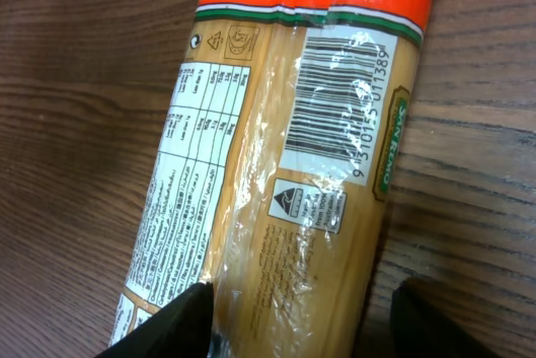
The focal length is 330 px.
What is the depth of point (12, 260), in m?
0.19
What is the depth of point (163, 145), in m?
0.12
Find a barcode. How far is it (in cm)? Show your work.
Position in the image: (343, 72)
Endpoints: (325, 164), (352, 33)
Size in the image = √((352 - 325)² + (164 - 33)²) = 134 px
Physical size ≈ 3.9 cm
Distance from the camera = focal length × physical size / size in the image = 330 × 3.9 / 134 = 9.6 cm
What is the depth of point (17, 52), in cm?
23.3
